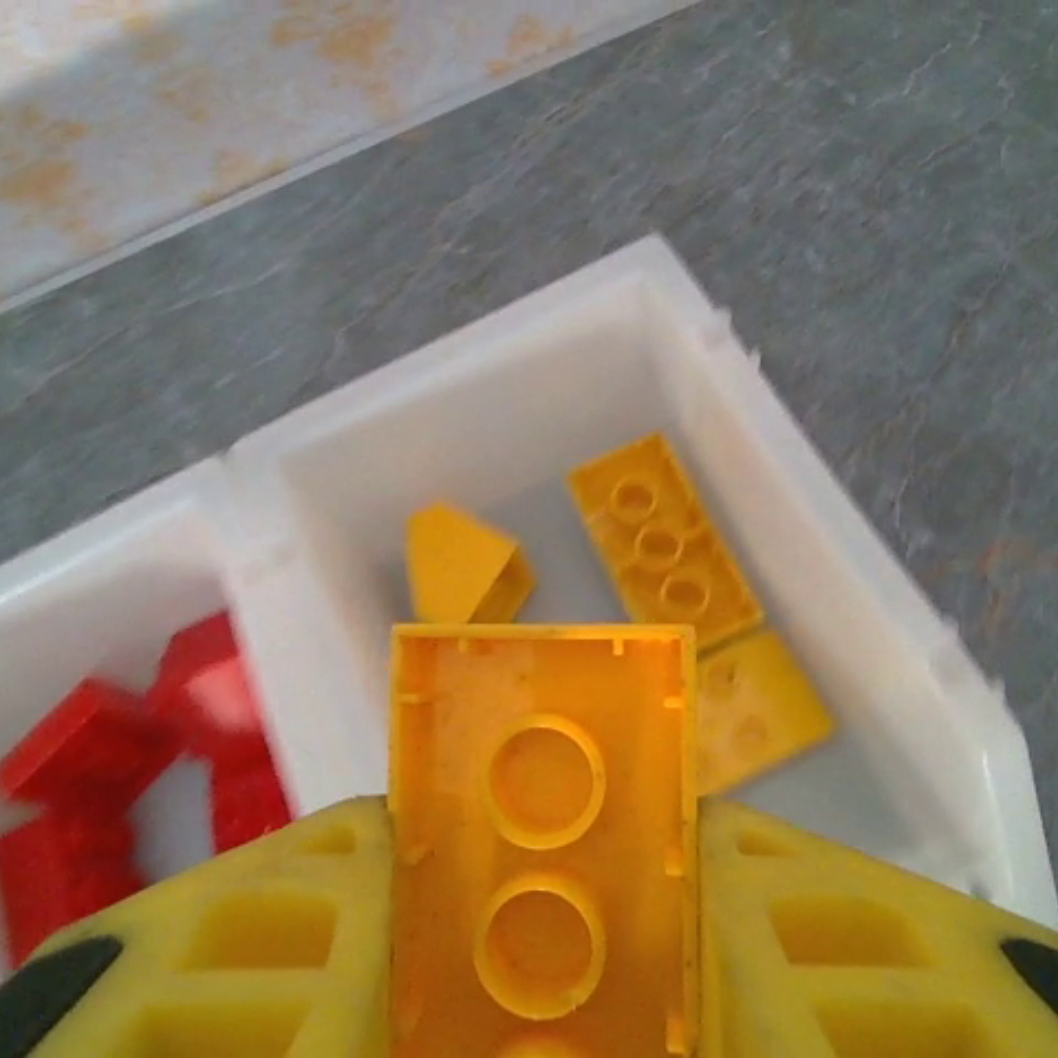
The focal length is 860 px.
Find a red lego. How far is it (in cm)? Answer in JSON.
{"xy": [98, 748], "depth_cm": 23.1}
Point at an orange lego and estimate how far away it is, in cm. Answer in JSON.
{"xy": [543, 799], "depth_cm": 8.2}
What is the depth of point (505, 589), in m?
0.240
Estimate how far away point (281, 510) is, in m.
0.199
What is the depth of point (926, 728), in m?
0.176
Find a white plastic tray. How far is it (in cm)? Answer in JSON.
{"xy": [278, 530], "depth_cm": 19.8}
